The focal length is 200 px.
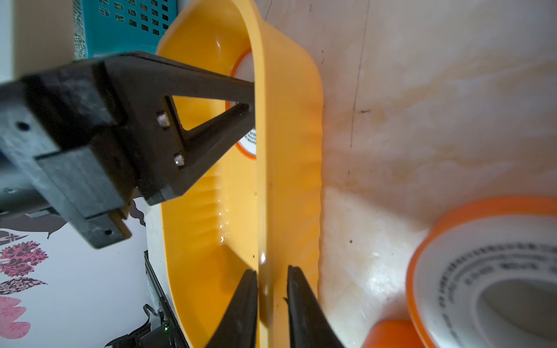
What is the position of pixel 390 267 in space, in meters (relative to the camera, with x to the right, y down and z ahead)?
(0.066, 0.052, 0.108)

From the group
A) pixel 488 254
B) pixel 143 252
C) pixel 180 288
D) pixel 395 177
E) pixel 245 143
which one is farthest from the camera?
pixel 143 252

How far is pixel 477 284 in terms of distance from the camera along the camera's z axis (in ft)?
0.220

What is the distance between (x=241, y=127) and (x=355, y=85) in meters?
0.075

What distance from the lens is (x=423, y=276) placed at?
0.077m

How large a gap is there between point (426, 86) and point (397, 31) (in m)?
0.029

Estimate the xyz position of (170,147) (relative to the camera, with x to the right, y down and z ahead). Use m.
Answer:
(-0.056, -0.011, 0.108)

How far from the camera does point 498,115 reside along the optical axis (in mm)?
74

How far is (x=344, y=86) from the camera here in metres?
0.116

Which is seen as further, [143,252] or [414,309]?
[143,252]

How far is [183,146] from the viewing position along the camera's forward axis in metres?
0.118

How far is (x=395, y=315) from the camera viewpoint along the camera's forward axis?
10.9 centimetres

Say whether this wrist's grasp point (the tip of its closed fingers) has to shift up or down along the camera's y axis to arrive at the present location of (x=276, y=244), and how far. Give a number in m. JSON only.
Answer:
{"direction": "up", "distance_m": 0.017}

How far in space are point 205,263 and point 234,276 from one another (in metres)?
0.038

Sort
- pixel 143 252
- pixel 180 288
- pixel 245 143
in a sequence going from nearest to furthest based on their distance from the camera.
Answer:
pixel 245 143, pixel 180 288, pixel 143 252

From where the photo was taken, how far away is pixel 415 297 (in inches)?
3.14

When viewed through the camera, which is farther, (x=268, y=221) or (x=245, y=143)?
(x=245, y=143)

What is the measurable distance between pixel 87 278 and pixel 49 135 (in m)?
0.809

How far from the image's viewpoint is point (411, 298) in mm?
81

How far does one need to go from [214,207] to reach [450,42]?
0.747ft

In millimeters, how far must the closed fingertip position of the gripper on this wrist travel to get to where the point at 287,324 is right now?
22

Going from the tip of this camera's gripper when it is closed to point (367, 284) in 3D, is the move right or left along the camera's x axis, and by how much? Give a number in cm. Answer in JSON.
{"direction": "right", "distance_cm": 5.7}

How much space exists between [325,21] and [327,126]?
60 millimetres

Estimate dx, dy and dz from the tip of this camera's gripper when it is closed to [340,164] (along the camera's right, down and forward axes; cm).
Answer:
(4.2, -5.3, 2.8)

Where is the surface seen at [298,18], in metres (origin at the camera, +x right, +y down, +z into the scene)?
(0.018, -0.096, 0.134)

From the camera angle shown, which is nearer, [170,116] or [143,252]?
[170,116]

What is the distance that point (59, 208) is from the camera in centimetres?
8.5
